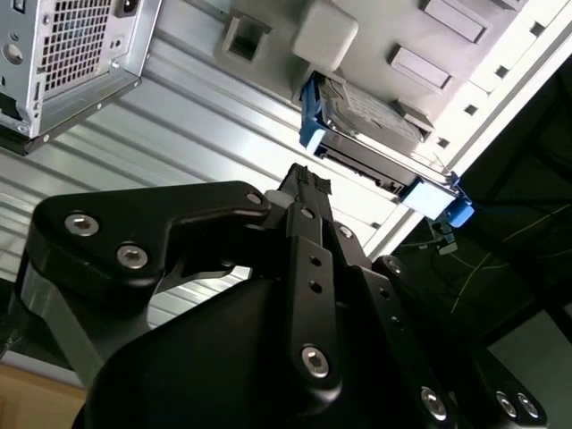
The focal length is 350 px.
What's the range from the camera to the spot at (191, 214)? Give it in m. Just the number.
=> 0.091
Compute the depth of the spot at (330, 290) in camera coordinates. Give it in m. Just the number.
=> 0.087
am i right that the spot at (117, 111) is further from camera than the spot at (189, 330)
(yes/no)
=> Yes.
